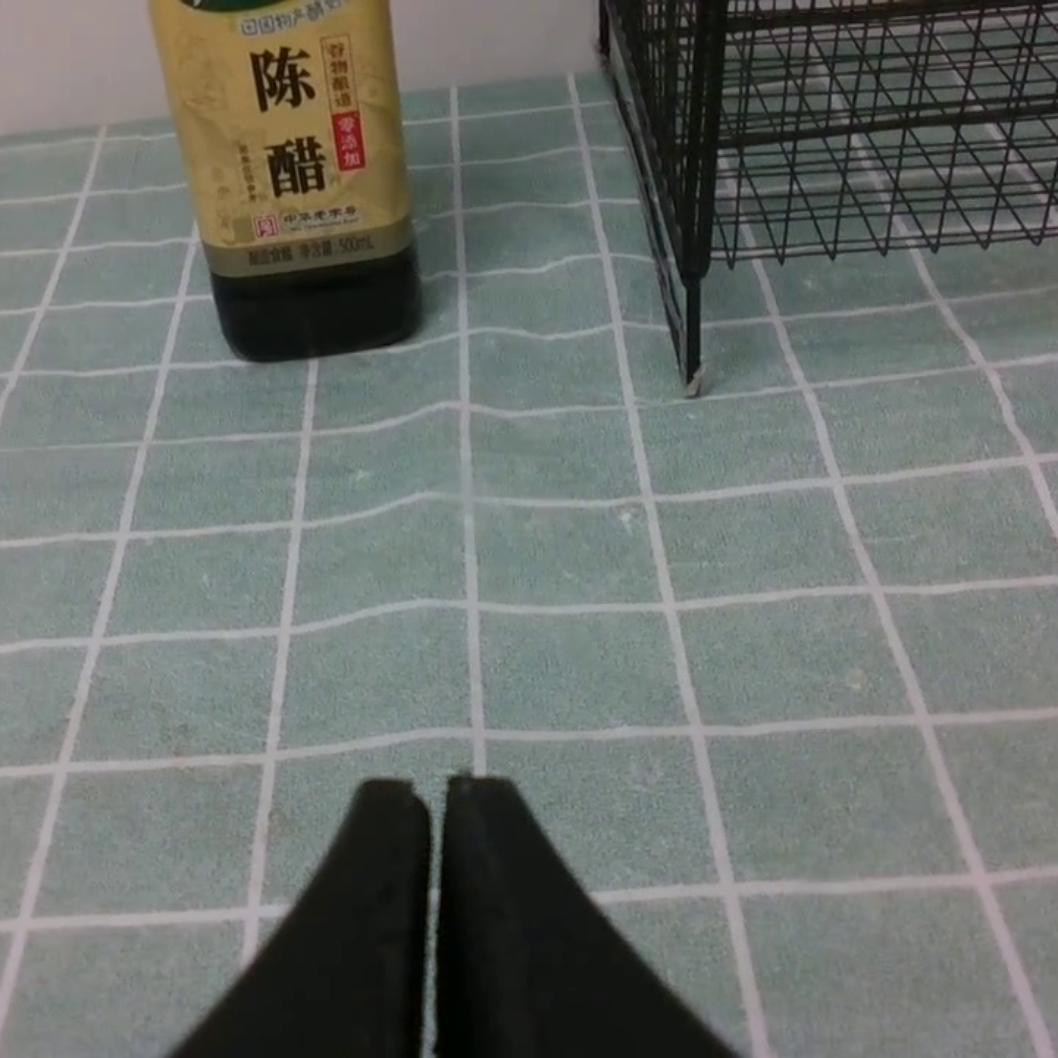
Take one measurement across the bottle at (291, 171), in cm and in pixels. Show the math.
Real size ≈ 5.9 cm
Edges: (189, 183), (405, 159)
Size in the image = √((405 - 189)² + (183 - 159)²) = 217 px
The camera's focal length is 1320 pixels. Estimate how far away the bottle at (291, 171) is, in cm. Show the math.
Distance from the camera = focal length · real size / size in the image = 1320 · 5.9 / 217 = 35.9 cm
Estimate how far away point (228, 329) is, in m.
0.395
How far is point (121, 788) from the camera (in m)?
0.282
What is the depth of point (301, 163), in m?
0.358
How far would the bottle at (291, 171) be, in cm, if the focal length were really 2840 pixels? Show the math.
Distance from the camera = focal length · real size / size in the image = 2840 · 5.9 / 217 = 77.2 cm
